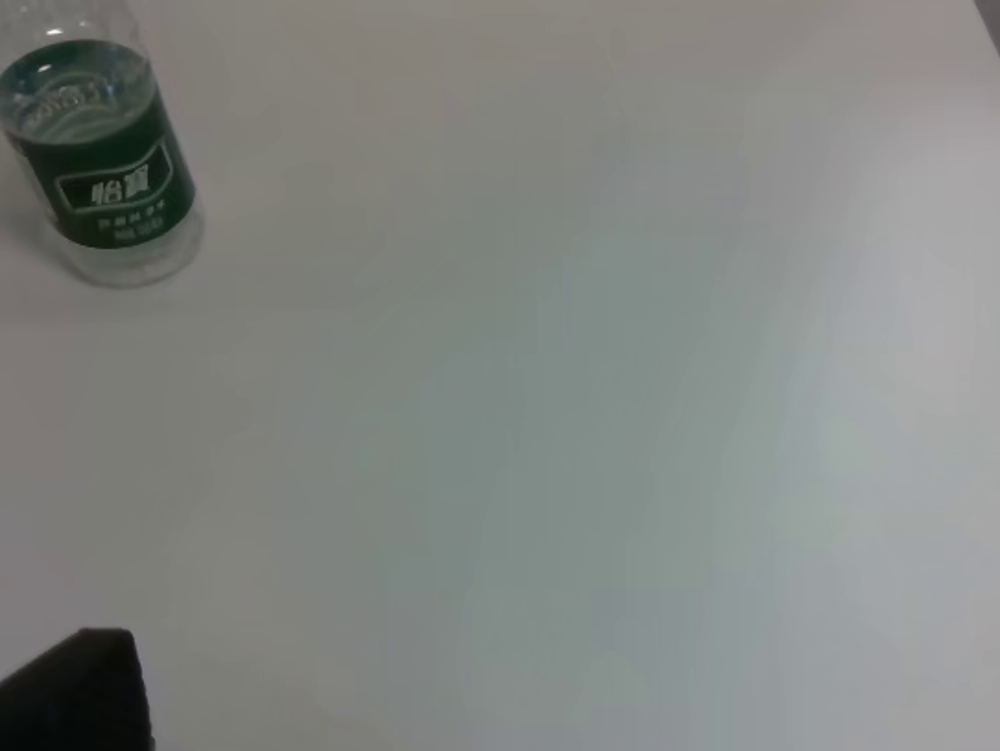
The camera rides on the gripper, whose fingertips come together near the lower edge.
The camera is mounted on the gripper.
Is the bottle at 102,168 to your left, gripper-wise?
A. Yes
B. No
A.
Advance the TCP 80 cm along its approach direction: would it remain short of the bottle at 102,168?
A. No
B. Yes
A.
